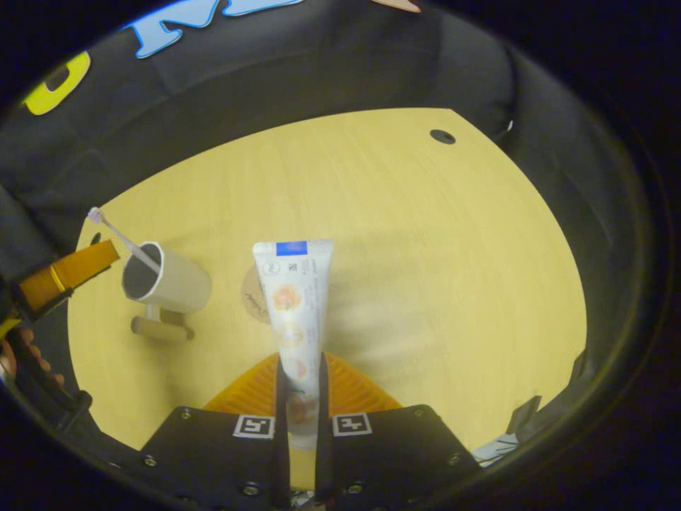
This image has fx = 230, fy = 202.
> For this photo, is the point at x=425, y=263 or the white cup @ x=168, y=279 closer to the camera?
The white cup @ x=168, y=279, by the look of it.
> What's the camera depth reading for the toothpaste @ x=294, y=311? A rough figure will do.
The camera is 11 cm from the toothpaste @ x=294, y=311.
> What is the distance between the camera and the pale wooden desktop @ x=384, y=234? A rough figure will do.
Its depth is about 29 cm.
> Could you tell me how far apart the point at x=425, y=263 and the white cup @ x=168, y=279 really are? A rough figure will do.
Roughly 28 cm.
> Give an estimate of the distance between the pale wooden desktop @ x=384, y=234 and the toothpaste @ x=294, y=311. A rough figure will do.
Somewhere around 21 cm.
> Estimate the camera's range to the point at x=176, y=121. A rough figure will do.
Roughly 35 cm.
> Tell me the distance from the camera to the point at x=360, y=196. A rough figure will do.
Maybe 32 cm.
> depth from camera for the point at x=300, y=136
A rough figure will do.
Its depth is about 42 cm.
